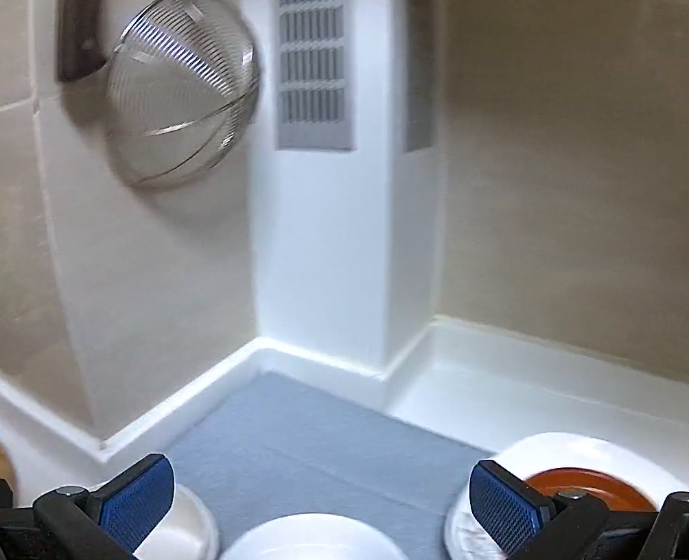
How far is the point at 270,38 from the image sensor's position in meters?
0.428

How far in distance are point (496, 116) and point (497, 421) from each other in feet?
1.034

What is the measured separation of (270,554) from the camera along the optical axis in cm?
28.3

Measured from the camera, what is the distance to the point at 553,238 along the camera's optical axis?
51.4cm

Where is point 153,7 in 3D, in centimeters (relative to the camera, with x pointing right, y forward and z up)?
(-12.6, 30.0, 19.0)

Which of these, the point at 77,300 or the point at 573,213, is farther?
the point at 573,213

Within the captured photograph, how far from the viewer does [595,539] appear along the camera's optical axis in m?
0.071

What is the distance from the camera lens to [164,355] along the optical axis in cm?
42.5

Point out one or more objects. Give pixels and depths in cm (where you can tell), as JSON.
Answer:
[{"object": "cream bowl", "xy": [183, 534], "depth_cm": 30.8}, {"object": "wire strainer", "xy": [183, 96]}, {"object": "red-brown plate", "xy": [593, 488]}, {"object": "white bowl", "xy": [313, 558], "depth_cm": 28.8}]

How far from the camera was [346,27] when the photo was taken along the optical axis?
0.397 metres

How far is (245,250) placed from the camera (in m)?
0.505

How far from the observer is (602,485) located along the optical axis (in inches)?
14.62

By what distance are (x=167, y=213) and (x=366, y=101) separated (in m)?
0.187

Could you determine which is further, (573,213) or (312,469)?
(573,213)

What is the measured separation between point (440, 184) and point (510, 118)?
0.106m

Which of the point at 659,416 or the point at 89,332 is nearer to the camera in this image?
the point at 89,332

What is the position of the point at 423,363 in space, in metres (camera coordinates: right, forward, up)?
(0.091, 0.581, -0.094)

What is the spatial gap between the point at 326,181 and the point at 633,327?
1.174ft
